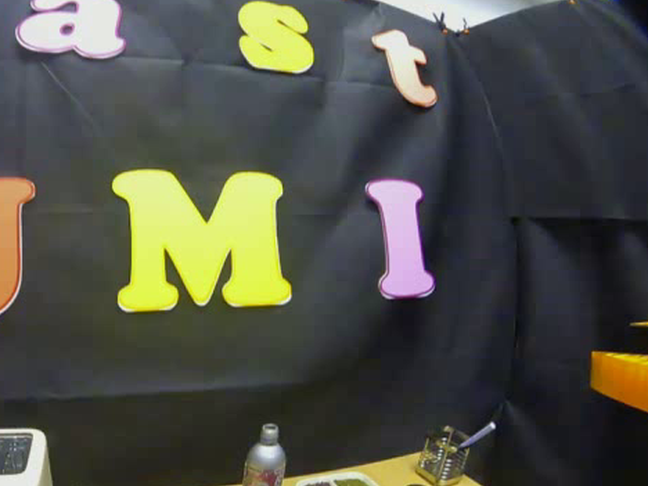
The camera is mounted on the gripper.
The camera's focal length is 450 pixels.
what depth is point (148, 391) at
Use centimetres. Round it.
69
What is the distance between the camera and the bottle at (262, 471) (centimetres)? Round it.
54
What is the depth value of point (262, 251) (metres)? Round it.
0.85
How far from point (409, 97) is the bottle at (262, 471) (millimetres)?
1020
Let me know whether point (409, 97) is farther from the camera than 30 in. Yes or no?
yes
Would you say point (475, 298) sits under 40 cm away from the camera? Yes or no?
no
